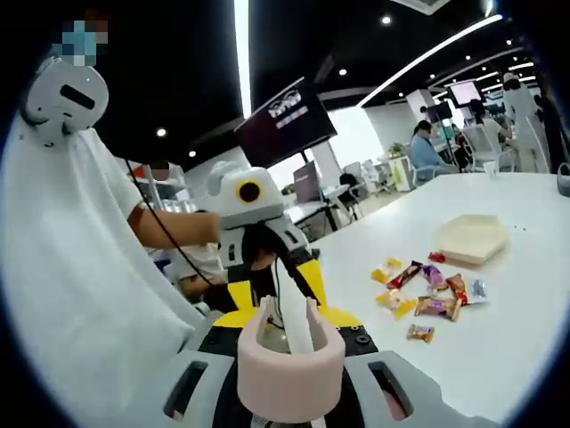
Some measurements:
depth from camera for the spot at <295, 341>
Give it in cm. Just the number.
31.3
depth from camera for the spot at <251, 160>
Give it in cm. Just the number.
115.8
depth from camera for the spot at <398, 139>
Give it in cm. Just the number.
454.0
depth from camera for the spot at <377, 168>
Give it in cm. Just the number.
414.1
depth from camera for the spot at <399, 266>
Give it in cm. Just the number.
38.4
